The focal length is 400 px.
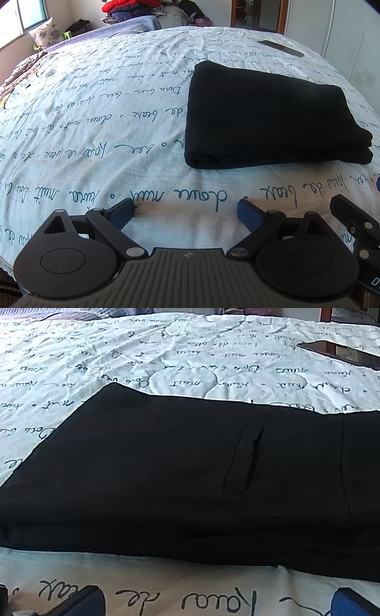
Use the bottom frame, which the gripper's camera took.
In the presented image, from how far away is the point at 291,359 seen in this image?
0.564 meters

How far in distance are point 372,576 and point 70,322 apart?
882 millimetres

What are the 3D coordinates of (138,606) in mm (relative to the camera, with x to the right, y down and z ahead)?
(-26, 70, 185)

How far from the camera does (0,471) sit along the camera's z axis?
0.321 metres

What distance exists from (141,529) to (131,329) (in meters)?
0.649

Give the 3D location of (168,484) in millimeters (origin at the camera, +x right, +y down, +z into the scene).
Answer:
(-13, 14, 250)

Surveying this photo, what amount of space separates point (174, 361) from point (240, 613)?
44.4cm

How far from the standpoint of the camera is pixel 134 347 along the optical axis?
65.1cm

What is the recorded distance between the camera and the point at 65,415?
1.371 ft

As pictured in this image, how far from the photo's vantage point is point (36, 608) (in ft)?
0.621

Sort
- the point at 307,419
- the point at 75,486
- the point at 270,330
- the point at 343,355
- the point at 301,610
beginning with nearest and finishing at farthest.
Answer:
the point at 301,610
the point at 75,486
the point at 307,419
the point at 343,355
the point at 270,330

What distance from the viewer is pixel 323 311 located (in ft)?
8.606

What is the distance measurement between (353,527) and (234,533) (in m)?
0.066

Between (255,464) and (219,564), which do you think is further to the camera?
(255,464)

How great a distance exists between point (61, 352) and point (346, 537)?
583mm

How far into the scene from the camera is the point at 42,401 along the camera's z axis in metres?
0.455

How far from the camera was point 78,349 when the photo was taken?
2.092 ft

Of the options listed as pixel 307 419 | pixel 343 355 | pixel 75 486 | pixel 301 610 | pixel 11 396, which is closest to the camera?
pixel 301 610

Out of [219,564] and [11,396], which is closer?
[219,564]

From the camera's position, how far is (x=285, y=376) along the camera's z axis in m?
0.503

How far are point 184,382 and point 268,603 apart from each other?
0.347m

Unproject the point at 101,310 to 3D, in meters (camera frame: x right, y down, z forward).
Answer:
(-0.301, -0.511, 1.271)

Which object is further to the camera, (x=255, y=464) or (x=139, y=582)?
(x=255, y=464)
